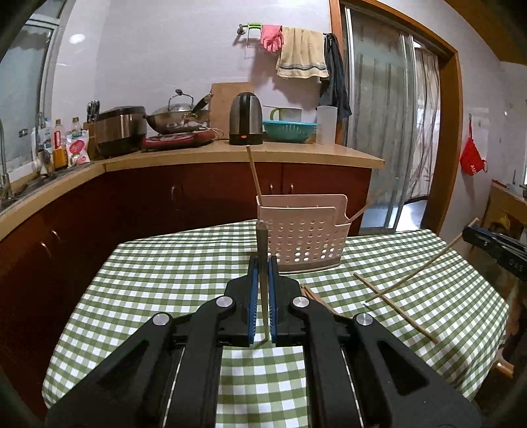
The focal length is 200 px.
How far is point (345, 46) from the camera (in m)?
1.01
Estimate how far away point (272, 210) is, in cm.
34.0
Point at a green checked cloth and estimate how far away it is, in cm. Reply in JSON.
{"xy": [173, 274], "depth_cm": 38.0}
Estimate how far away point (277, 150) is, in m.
0.68
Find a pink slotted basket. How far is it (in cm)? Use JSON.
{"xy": [308, 227], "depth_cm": 35.9}
